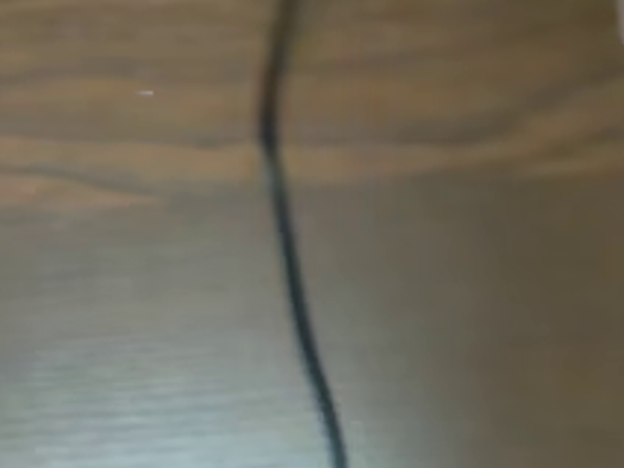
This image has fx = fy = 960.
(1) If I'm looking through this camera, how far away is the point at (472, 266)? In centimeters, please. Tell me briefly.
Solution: Estimated at 38.4 cm.
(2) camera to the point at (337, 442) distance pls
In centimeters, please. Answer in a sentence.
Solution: Its depth is about 39.1 cm.
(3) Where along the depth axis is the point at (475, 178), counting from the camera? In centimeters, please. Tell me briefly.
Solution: 38.1 cm from the camera.
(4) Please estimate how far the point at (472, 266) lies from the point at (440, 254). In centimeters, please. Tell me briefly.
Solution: Estimated: 1.4 cm.
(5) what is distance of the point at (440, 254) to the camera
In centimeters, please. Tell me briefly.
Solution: Roughly 38.4 cm from the viewpoint.
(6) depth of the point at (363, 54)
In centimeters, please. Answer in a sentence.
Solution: I'd say 38.0 cm.
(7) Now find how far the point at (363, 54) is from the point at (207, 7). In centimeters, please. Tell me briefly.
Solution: approx 6.4 cm
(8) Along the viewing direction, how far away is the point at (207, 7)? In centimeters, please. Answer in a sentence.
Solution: The depth is 38.1 cm.
